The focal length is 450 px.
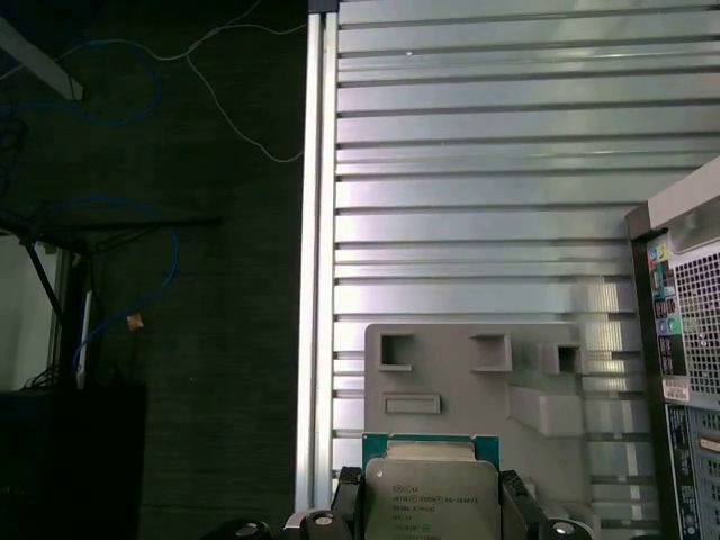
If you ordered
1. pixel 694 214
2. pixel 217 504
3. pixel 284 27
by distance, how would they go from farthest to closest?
pixel 284 27, pixel 217 504, pixel 694 214

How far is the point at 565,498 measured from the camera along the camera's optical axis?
421 mm

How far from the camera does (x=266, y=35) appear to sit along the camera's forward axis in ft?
4.96

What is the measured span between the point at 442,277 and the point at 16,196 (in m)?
1.60

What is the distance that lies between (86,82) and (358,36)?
142.9 centimetres

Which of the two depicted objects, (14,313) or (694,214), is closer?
(694,214)

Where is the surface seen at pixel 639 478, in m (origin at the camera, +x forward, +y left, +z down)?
(0.427, -0.271, 0.198)

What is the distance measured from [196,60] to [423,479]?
67.05 inches

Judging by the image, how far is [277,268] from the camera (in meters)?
1.36

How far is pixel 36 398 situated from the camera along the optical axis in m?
1.01

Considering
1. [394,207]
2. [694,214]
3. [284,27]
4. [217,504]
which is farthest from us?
[284,27]

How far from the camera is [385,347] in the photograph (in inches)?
17.89

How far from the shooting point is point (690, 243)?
383mm

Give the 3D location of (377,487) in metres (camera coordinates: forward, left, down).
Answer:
(0.127, -0.005, 0.061)

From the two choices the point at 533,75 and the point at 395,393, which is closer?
the point at 395,393

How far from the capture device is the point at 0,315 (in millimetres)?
1274

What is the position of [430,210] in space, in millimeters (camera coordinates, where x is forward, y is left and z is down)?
(494, -78, -71)

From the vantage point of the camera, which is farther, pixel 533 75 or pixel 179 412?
pixel 179 412

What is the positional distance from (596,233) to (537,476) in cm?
25.8

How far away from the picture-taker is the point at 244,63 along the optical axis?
4.910 ft

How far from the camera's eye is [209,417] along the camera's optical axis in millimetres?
1286

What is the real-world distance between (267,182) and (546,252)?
3.575 feet

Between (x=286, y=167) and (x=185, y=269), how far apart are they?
1.479 feet
